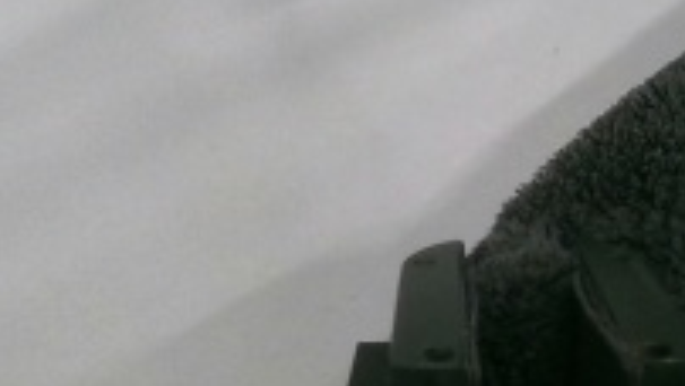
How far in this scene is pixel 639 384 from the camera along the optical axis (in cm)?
6.5

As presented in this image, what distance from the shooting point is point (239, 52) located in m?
0.14

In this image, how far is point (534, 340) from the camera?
0.09 meters

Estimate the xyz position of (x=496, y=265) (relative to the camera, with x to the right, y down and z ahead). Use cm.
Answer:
(1.9, 0.9, 8.9)

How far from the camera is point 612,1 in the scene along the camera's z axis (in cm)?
15.3

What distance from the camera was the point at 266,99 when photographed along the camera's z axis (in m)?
0.13

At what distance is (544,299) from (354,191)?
4.8 centimetres

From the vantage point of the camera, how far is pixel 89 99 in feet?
0.43

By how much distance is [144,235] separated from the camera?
12.0 cm

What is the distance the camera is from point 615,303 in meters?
0.07

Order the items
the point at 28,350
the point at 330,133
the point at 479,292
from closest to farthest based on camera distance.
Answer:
the point at 479,292, the point at 28,350, the point at 330,133

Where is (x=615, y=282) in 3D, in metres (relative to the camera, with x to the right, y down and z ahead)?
(0.031, 0.010, 0.079)

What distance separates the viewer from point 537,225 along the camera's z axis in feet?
0.30

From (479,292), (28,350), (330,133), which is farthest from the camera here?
(330,133)

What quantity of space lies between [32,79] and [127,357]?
0.05m

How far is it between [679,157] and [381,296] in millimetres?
49

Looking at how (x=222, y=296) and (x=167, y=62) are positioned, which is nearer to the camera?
(x=222, y=296)

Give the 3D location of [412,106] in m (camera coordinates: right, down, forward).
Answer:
(0.013, -0.015, 0.136)

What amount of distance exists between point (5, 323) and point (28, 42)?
0.05m

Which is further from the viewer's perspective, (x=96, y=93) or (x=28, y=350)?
(x=96, y=93)
